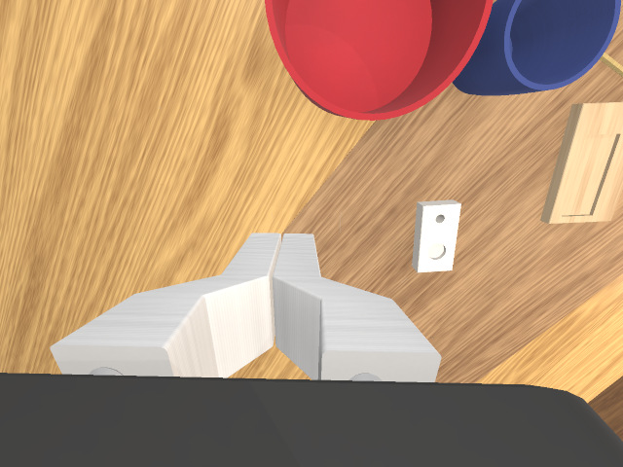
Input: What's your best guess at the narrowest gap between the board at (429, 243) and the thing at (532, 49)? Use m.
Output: 0.082 meters
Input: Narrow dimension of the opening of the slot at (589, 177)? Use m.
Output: 0.028 meters
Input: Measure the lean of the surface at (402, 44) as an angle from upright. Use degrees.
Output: 90°
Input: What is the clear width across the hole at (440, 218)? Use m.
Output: 0.008 meters
